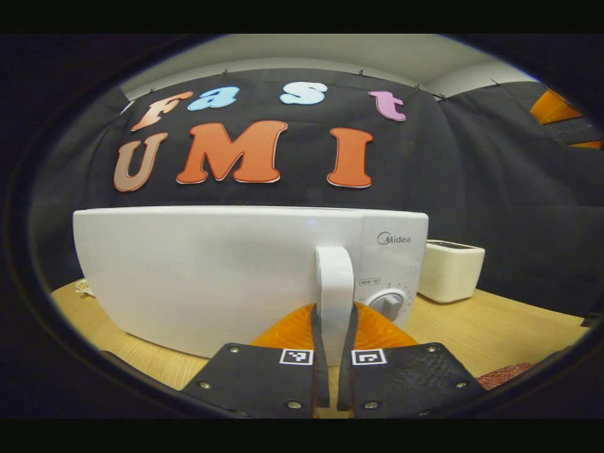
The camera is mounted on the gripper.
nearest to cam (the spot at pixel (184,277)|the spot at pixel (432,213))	The spot at pixel (184,277)
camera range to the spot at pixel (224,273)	5.3 inches
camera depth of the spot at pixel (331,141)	26.1 inches
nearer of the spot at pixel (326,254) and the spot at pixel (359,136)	The spot at pixel (326,254)
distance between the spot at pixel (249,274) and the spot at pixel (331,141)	26.3 inches
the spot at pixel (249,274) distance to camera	5.4 inches
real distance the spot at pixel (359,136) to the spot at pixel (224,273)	28.6 inches
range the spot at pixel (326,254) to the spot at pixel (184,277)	4.4 inches
